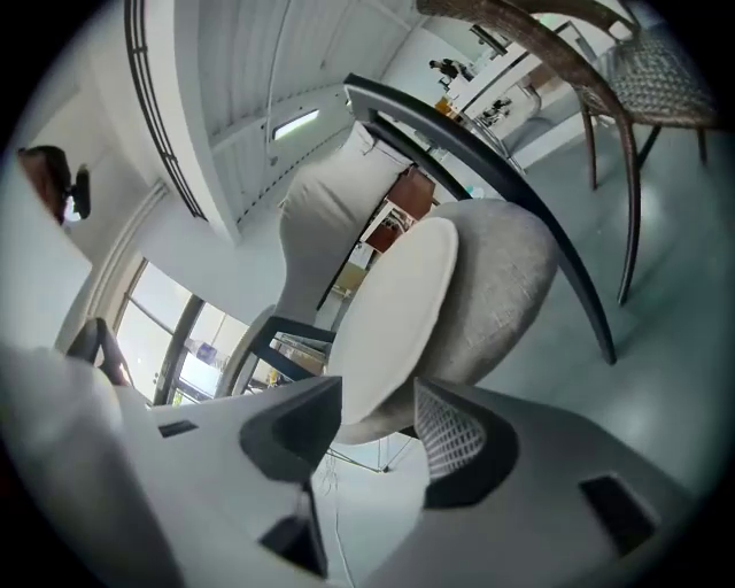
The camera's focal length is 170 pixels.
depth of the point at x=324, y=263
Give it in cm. 49.2
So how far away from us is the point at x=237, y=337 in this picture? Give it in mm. 2669
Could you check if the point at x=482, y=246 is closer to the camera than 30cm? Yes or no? Yes
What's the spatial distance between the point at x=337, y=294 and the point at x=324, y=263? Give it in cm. 286.0
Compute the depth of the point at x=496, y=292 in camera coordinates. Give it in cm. 9.6
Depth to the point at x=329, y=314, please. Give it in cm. 313.4
